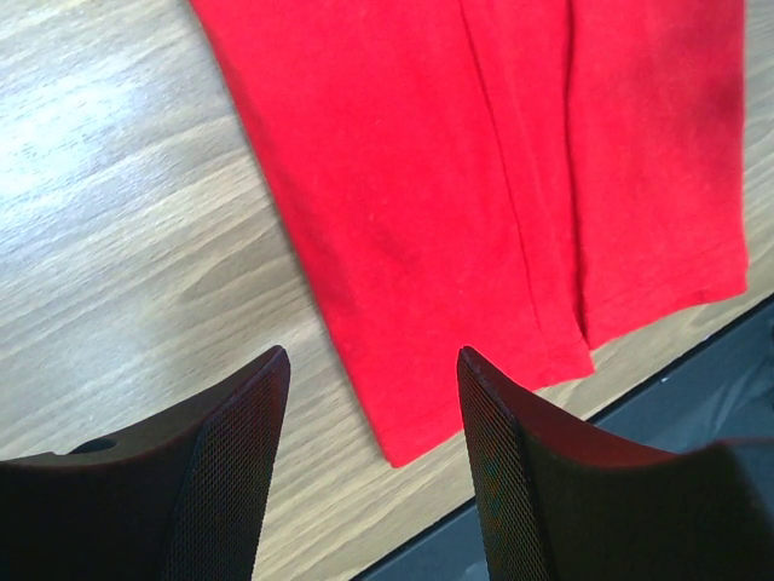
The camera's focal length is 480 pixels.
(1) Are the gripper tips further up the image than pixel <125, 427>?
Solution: yes
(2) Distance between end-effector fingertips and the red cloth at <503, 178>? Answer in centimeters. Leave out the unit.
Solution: 11.4
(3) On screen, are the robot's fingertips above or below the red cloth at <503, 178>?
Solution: below
